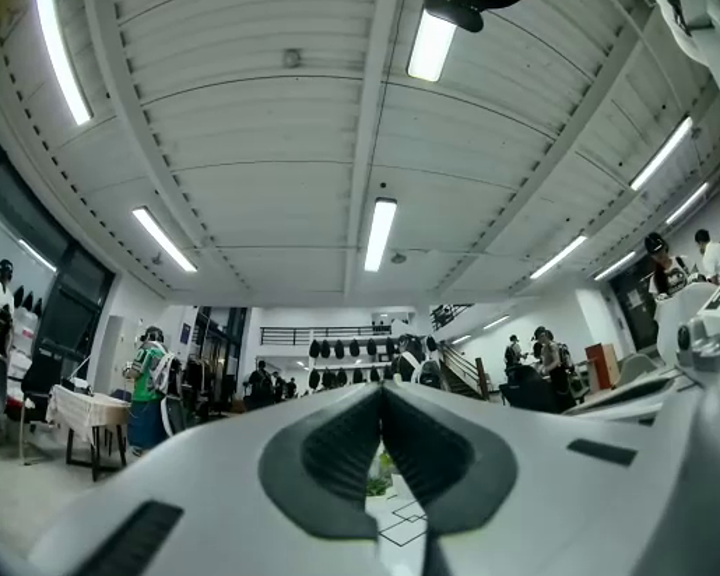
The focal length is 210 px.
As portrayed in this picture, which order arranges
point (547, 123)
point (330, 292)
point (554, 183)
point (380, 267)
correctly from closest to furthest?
1. point (547, 123)
2. point (554, 183)
3. point (380, 267)
4. point (330, 292)

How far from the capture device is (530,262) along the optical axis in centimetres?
324.0

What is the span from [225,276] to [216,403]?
3405 millimetres

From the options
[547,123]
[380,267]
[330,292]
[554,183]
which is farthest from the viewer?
[330,292]

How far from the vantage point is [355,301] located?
4.038 meters

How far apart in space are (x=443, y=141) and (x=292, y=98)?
1276 millimetres

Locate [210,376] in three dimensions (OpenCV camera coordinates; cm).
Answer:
(-364.7, 215.6, 441.3)

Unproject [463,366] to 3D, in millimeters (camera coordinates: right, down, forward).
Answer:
(2740, 2152, 5092)

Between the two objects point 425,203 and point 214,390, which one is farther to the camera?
point 214,390

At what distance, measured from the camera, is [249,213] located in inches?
85.16

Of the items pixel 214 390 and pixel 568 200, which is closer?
pixel 568 200

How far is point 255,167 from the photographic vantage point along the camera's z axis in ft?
5.497

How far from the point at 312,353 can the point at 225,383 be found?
3203 millimetres

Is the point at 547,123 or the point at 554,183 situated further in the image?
the point at 554,183

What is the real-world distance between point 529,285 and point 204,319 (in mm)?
7746

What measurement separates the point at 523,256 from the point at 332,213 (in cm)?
330.8

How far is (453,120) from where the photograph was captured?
1338mm

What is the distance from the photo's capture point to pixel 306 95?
46.65 inches

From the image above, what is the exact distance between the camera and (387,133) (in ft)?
4.856

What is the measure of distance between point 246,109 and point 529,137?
245.1cm

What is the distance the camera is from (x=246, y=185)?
184.2 cm

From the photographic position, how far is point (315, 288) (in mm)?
3822

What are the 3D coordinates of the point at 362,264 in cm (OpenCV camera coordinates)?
(4.1, -35.6, 323.2)
